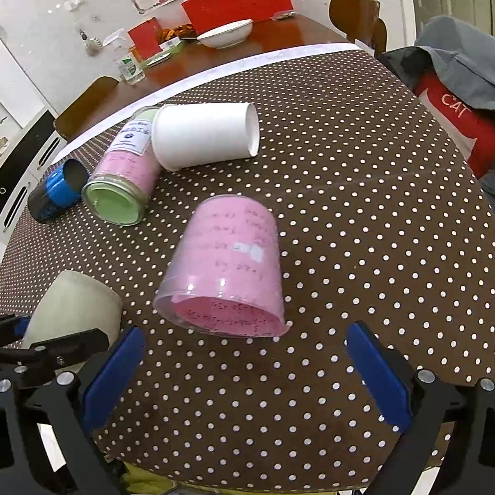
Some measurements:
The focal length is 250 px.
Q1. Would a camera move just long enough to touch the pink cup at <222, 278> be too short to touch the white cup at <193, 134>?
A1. Yes

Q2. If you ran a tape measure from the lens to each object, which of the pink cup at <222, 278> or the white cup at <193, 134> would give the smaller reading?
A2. The pink cup

